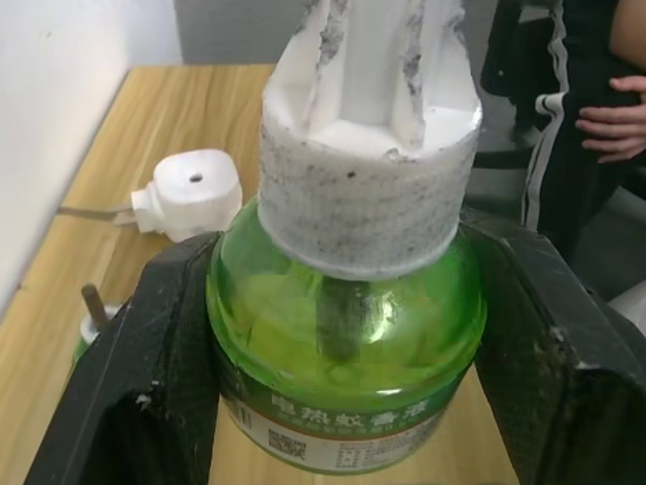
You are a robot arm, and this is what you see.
Pixel 323,354 and the mosquito repellent heater at 182,191: distance? Reply in plain English.
Answer:
Just about 0.275 meters.
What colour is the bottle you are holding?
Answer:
Green
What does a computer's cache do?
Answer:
It keeps frequently used data close at hand so it can be accessed faster.
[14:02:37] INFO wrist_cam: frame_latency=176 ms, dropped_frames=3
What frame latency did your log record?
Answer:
176 ms
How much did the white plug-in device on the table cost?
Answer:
I can't tell from the photo
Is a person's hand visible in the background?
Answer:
Yes, at the right
what is distance of the mosquito repellent heater at 182,191 to the camera
Reply in plain English.
Answer:
Approximately 0.326 meters.
